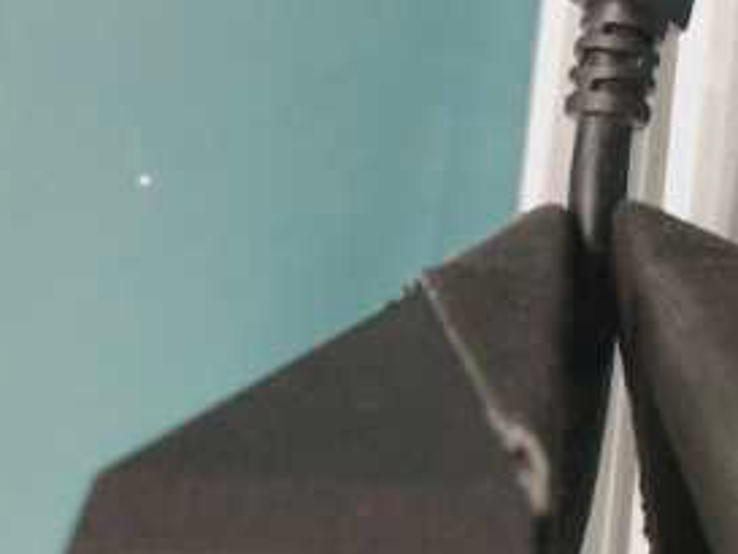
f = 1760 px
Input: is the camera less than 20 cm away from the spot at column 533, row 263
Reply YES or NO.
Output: YES
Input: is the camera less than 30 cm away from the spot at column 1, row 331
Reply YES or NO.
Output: YES
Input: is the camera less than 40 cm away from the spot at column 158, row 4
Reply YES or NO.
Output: YES
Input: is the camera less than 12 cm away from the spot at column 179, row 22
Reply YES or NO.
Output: NO
